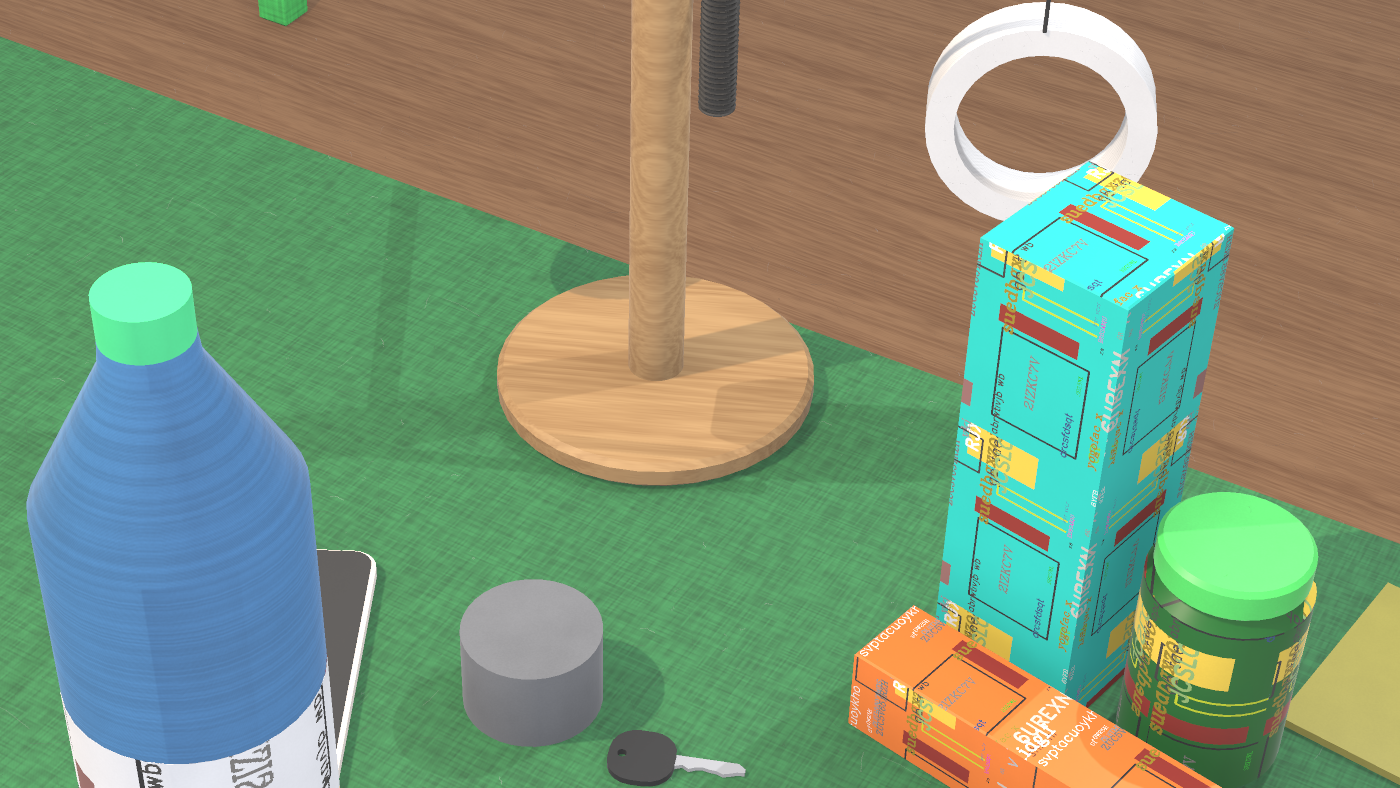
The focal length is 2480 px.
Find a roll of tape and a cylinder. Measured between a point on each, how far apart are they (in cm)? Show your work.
Roll of tape: at (1029, 39), depth ≈ 106.2 cm
Cylinder: at (532, 662), depth ≈ 99.8 cm
Difference across the image ≈ 33.4 cm
Depth difference = 106.2 - 99.8 = 6.4 cm
Total distance = sqrt(difference across the image^2 + depth difference^2) = sqrt(33.4^2 + 6.4^2) = 34.0 cm
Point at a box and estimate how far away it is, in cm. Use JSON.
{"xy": [1076, 420], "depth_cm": 93.2}
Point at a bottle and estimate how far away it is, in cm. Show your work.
Location: (179, 563)
Edge pixels: (32, 545), (313, 517)
Size in pixels = sqrt((313 - 32)^2 + (545 - 517)^2) = 282 px
Physical size ≈ 8.6 cm
Distance = focal length * physical size / size in pixels = 2480 * 8.6 / 282 = 75.6 cm
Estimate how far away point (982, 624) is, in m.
1.025
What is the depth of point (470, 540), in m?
1.112
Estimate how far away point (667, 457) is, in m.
1.139
